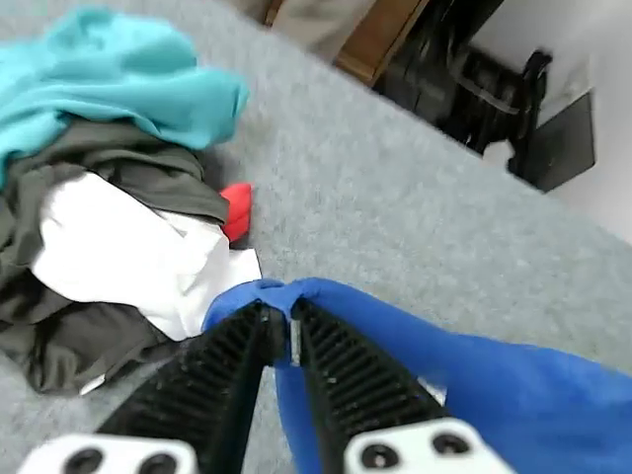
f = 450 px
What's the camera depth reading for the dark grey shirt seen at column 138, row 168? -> Somewhere near 306 mm.
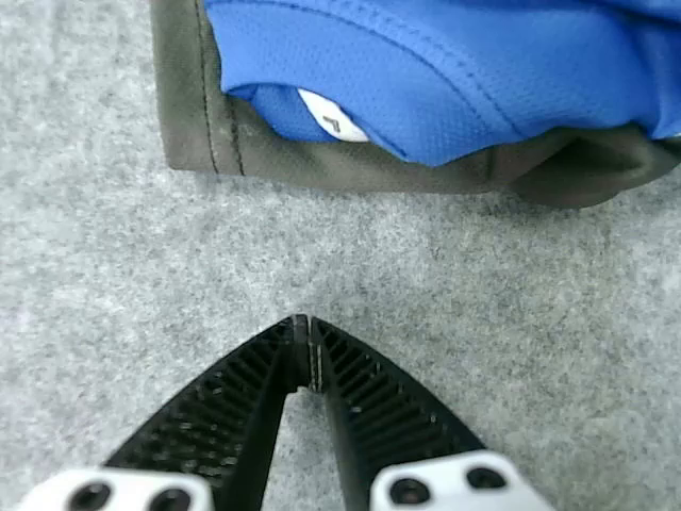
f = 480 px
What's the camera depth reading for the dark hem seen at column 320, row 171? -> Somewhere near 154 mm.
